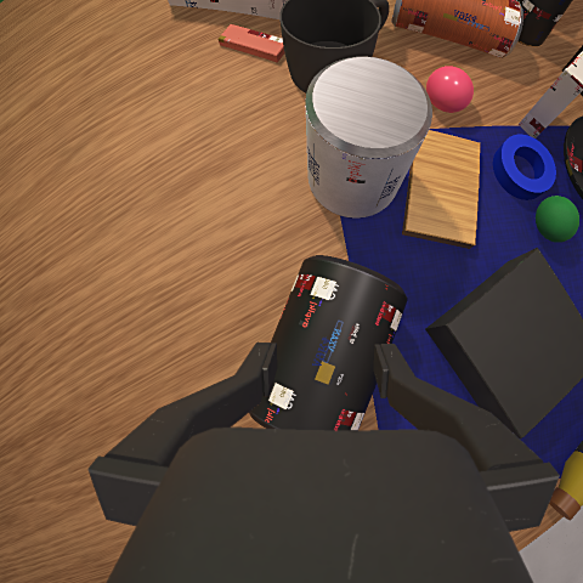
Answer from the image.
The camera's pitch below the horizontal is 81°.
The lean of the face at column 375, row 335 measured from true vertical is 53°.
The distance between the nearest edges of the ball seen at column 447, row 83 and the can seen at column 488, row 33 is 4.7 cm.
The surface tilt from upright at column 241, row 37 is 89°.
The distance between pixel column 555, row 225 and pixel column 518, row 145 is 8.0 cm.
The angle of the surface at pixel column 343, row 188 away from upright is 0°.
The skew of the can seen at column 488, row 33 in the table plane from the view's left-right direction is 14°.
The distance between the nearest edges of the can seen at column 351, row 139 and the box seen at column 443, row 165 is 0.8 cm.
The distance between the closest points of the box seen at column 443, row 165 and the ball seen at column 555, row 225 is 5.4 cm.
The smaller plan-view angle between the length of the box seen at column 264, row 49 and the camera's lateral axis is 27°.
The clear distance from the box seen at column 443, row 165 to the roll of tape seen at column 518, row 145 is 1.8 cm.
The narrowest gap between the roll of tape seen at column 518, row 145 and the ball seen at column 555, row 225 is 0.7 cm.
